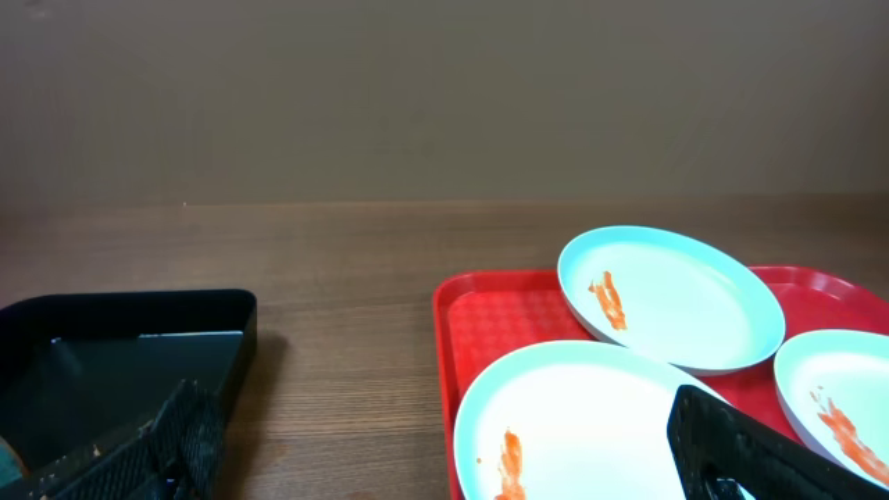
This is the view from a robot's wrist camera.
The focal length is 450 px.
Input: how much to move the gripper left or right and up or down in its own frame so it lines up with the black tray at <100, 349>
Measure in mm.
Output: 265 mm to the left and 147 mm down
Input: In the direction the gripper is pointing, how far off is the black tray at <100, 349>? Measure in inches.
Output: around 8.0 in
